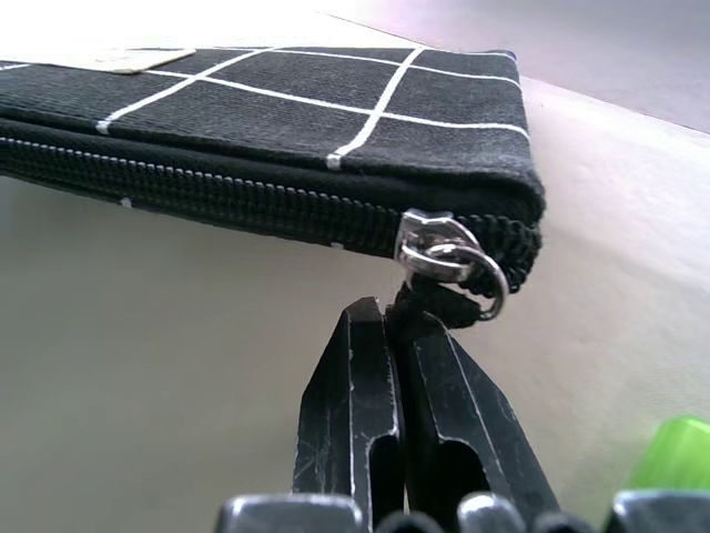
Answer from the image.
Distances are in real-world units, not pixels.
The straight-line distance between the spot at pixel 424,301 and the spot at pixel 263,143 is four centimetres.
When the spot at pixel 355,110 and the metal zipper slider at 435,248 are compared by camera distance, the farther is the spot at pixel 355,110.
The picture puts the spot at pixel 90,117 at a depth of nine centimetres.
